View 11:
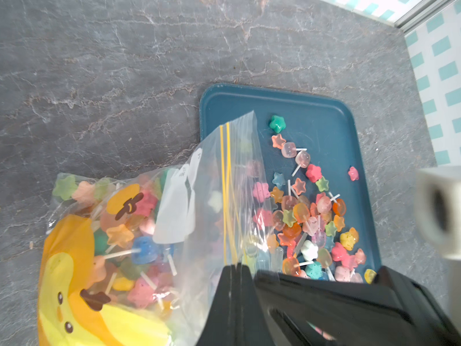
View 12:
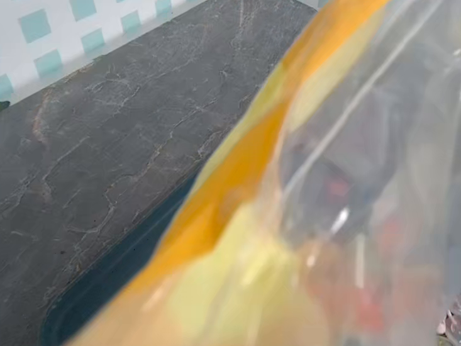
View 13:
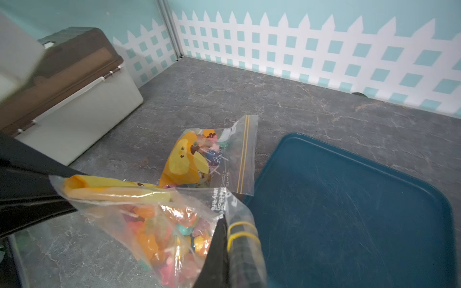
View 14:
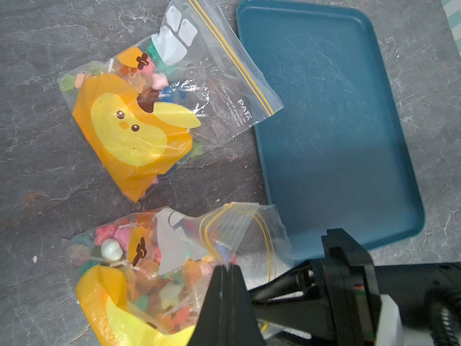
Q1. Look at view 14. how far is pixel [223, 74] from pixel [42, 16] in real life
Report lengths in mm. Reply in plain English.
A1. That's roughly 236 mm.

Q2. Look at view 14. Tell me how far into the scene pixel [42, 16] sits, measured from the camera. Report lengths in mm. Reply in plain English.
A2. 225 mm, roughly.

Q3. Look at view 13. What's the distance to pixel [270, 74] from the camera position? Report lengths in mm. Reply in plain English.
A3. Pixel [270, 74] sits about 610 mm away.

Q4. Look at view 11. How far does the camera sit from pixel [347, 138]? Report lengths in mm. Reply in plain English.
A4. It's 334 mm away.

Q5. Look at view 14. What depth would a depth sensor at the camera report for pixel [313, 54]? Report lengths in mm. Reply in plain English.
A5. About 325 mm from the camera.

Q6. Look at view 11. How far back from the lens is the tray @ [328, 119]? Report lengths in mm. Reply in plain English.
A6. Maybe 325 mm.

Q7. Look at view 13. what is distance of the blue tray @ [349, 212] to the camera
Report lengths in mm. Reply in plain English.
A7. The depth is 271 mm.

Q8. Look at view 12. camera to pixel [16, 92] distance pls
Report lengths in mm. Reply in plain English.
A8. Roughly 555 mm.

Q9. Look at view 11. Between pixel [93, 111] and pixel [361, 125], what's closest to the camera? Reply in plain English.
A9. That's pixel [93, 111].

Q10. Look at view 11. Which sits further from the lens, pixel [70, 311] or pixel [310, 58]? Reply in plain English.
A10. Pixel [310, 58] is the more distant one.

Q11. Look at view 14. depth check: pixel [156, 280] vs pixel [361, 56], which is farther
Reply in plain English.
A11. Pixel [361, 56], it's more distant.

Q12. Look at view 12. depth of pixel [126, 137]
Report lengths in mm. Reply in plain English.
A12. 480 mm from the camera.

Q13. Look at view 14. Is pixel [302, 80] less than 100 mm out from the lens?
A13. No.

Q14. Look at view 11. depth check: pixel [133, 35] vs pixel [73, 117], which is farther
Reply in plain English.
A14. It would be pixel [133, 35].

